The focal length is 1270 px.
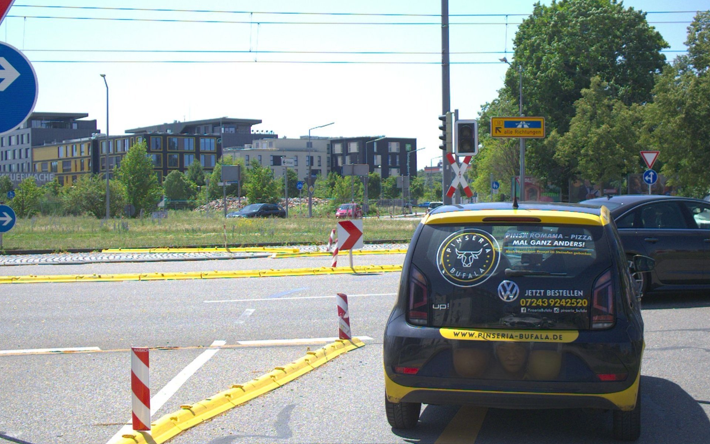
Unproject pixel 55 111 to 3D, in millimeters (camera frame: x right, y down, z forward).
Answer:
(-1935, -708, 8202)

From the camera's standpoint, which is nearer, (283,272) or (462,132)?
(283,272)

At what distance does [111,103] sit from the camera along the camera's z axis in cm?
814

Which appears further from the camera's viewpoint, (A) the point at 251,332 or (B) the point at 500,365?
(A) the point at 251,332

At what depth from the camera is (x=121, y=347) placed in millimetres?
12801

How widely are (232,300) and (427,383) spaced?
33.2 feet

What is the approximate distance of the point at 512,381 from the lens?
7.46m

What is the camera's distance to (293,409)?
29.8ft

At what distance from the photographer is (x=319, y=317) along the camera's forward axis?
1556 centimetres

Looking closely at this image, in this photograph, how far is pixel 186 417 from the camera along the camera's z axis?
27.2 feet

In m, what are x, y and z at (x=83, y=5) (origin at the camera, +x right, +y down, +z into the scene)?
(-1.78, -1.41, 8.30)

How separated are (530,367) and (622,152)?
69.4 m

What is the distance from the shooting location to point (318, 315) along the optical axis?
15631 mm

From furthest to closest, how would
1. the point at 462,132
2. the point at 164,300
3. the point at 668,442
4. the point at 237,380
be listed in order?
the point at 462,132, the point at 164,300, the point at 237,380, the point at 668,442

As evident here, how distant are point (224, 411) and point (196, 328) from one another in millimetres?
5592

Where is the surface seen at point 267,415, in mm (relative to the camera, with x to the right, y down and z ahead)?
(-613, 1342, 8882)

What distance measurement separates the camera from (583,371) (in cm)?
737

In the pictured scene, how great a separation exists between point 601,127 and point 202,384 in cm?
6905

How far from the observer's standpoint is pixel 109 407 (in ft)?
27.0

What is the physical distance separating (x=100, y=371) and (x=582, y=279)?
16.8 feet

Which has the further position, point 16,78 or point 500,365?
point 16,78

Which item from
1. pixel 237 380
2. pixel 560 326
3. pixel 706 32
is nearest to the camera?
pixel 560 326

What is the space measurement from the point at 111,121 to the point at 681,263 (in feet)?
35.4
